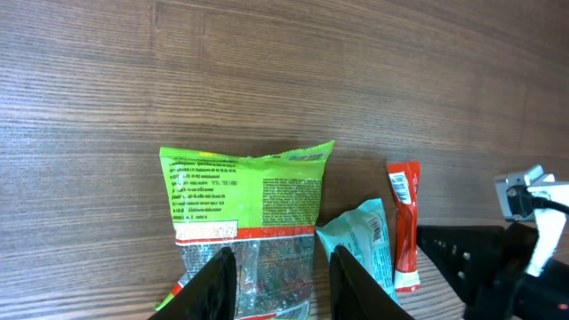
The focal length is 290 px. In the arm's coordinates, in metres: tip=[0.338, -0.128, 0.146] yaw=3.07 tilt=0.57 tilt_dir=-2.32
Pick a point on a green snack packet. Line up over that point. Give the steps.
Green snack packet: at (244, 199)
Going straight down, the gripper lands at: (218, 202)
Offset right in the picture ≈ 0.020 m
Offset up in the picture ≈ 0.000 m
Picture right, in the arm's axes = (cos(yaw), sin(yaw)) = (cos(3.07), sin(3.07)) = (-0.997, 0.072)
Picture up, in the arm's axes = (-sin(yaw), cos(yaw)) = (-0.072, -0.997)
Move = offset right * picture right + offset up * picture up = 0.020 * (-0.997, 0.072) + 0.000 * (-0.072, -0.997) = (-0.020, 0.001) m
Target = tip + move = (0.338, -0.128) + (-0.020, 0.001) = (0.318, -0.127) m
Distance to move = sqrt((-0.020)^2 + 0.001^2) = 0.02002 m
Lined up already (within 0.02 m)? 0.02002 >= 0.02, so no
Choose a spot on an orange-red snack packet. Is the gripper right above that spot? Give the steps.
Orange-red snack packet: at (404, 172)
Going straight down, the gripper lands at: (218, 202)
Offset right in the picture ≈ 0.190 m
Offset up in the picture ≈ 0.019 m
Picture right, in the arm's axes = (cos(yaw), sin(yaw)) = (cos(3.07), sin(3.07)) = (-0.997, 0.072)
Picture up, in the arm's axes = (-sin(yaw), cos(yaw)) = (-0.072, -0.997)
Move = offset right * picture right + offset up * picture up = 0.190 * (-0.997, 0.072) + 0.019 * (-0.072, -0.997) = (-0.191, -0.005) m
Target = tip + move = (0.338, -0.128) + (-0.191, -0.005) = (0.147, -0.133) m
Distance to move = sqrt((-0.191)^2 + (-0.005)^2) = 0.191 m
Lined up (within 0.02 m)? 0.191 >= 0.02, so no
